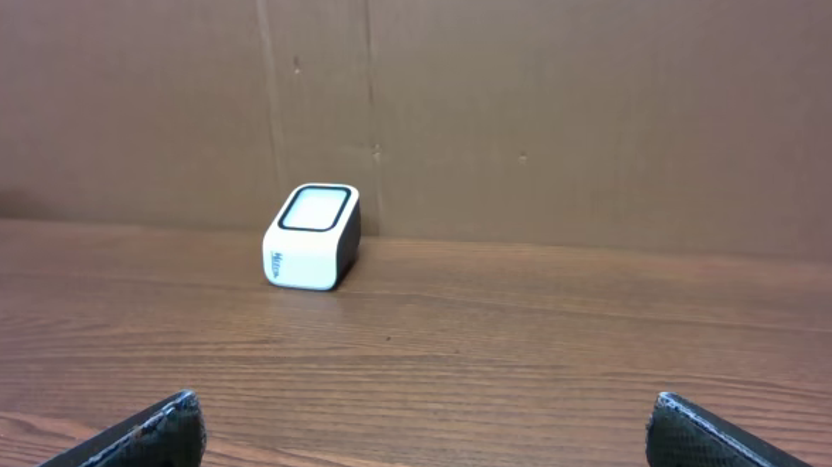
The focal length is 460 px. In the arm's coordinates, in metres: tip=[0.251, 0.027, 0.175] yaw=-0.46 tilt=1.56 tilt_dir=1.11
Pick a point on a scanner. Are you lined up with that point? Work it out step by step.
Scanner: at (312, 238)
Where the gripper would land, going straight down: below the picture
Gap right in the picture ≈ -0.126 m
Gap up in the picture ≈ 0.387 m
Picture right, in the arm's axes = (cos(yaw), sin(yaw)) = (cos(-0.46), sin(-0.46)) = (0.896, -0.444)
Picture up, in the arm's axes = (-sin(yaw), cos(yaw)) = (0.444, 0.896)
Move = gap right · picture right + gap up · picture up = -0.126 · (0.896, -0.444) + 0.387 · (0.444, 0.896) = (0.059, 0.403) m
Goal = tip + move = (0.251, 0.027) + (0.059, 0.403) = (0.310, 0.430) m
Distance to move = √(0.059² + 0.403²) = 0.407 m
Lined up (within 0.02 m)? 0.407 ≥ 0.02, so no
